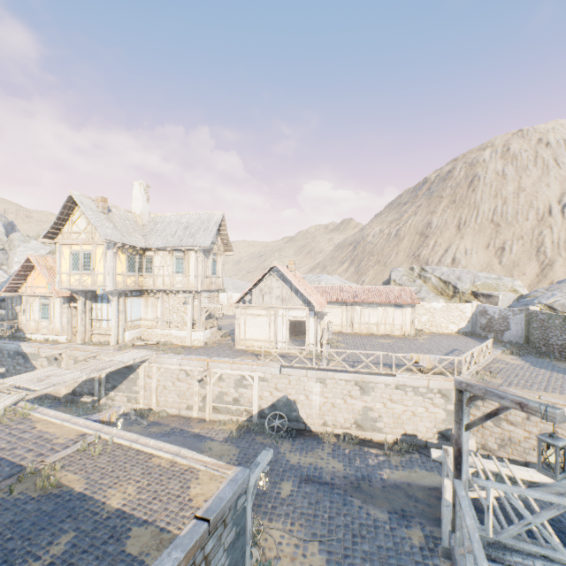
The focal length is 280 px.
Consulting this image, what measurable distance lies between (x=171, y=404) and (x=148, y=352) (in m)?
3.43

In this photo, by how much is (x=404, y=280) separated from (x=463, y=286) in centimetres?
678

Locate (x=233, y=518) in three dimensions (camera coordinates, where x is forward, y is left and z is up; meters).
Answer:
(6.52, 1.13, -5.43)

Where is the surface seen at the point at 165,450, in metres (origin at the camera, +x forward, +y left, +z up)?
(7.78, 3.22, -4.61)

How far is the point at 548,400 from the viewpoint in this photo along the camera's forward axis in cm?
1158

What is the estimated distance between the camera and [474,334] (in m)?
27.5

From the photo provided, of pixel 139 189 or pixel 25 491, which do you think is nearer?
pixel 25 491

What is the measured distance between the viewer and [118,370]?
58.1ft

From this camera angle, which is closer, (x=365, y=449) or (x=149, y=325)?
(x=365, y=449)

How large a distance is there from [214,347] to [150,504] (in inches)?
564

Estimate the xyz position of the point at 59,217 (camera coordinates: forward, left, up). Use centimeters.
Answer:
(1783, 1407, 409)

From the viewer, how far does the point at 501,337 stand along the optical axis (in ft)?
81.4

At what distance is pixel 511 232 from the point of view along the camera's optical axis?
51.9 metres

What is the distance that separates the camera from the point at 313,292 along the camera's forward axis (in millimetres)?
22781

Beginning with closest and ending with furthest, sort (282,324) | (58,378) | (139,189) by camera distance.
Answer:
(58,378) < (282,324) < (139,189)

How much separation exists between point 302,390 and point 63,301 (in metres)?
18.7

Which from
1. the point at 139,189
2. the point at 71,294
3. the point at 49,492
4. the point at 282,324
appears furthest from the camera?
the point at 139,189

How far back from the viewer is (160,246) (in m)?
20.2

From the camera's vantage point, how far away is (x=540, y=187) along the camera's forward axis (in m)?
58.1

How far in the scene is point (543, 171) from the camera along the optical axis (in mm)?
61656

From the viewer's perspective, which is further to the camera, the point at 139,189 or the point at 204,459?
the point at 139,189

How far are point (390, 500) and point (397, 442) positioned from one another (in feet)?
14.0

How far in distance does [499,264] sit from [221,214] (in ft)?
158
